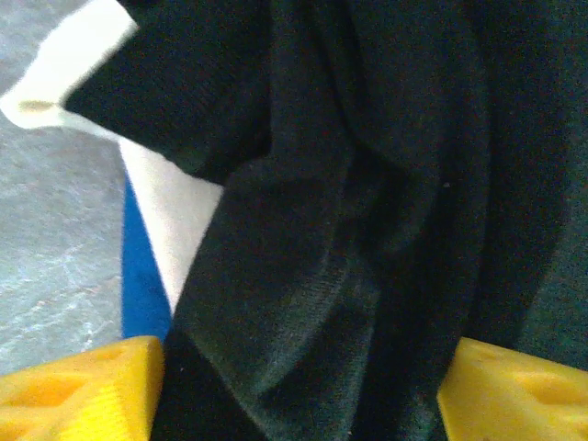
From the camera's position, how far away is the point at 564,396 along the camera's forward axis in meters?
0.068

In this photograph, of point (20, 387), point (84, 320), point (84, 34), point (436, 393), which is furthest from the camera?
point (84, 320)

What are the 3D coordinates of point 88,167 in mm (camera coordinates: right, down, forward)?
(-100, -24, 170)

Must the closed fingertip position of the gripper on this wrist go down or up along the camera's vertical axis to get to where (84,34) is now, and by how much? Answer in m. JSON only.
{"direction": "up", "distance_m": 0.094}

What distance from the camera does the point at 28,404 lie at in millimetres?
66

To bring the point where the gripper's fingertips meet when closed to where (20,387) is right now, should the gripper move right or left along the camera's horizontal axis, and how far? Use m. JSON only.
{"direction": "left", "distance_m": 0.052}

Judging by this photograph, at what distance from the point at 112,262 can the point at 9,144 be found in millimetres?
72

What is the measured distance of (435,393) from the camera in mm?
87

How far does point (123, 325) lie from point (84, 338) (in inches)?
1.76

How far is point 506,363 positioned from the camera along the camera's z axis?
0.240 feet

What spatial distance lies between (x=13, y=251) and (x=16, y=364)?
4.8 centimetres

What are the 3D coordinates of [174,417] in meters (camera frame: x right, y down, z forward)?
(-0.029, 0.047, 0.084)

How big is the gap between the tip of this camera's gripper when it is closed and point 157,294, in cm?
6.1

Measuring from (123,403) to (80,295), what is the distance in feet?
0.349

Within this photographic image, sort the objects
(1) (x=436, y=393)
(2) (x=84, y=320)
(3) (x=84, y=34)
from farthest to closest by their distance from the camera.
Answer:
(2) (x=84, y=320), (3) (x=84, y=34), (1) (x=436, y=393)

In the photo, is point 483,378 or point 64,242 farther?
point 64,242

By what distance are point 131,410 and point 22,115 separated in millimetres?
96

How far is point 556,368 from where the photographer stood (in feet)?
0.234

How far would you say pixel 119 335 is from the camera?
0.521ft

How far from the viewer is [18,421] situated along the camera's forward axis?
0.187 ft

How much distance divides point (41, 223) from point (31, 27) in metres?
0.100

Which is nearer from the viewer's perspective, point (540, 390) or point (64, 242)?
point (540, 390)

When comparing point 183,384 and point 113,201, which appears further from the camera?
point 113,201

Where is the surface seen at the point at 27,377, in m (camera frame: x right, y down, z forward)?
(-0.052, 0.031, 0.068)

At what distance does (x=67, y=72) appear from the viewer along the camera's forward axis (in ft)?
0.368

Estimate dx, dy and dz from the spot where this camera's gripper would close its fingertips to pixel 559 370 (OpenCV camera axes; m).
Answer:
(0.051, -0.005, -0.023)

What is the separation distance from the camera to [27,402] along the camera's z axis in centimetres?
6.6
